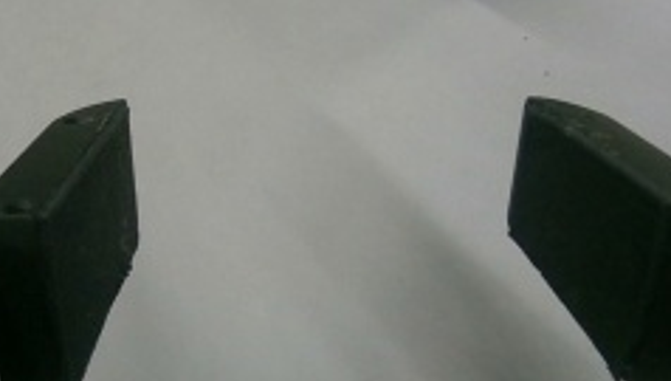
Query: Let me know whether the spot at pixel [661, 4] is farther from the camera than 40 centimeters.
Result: no
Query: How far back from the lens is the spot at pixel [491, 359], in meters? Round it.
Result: 0.13 meters
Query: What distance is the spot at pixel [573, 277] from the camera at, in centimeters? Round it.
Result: 9 centimeters
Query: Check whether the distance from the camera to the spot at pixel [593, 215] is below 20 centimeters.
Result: yes
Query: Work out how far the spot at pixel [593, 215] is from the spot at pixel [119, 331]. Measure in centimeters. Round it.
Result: 11 centimeters
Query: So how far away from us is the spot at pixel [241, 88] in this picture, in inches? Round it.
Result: 7 inches
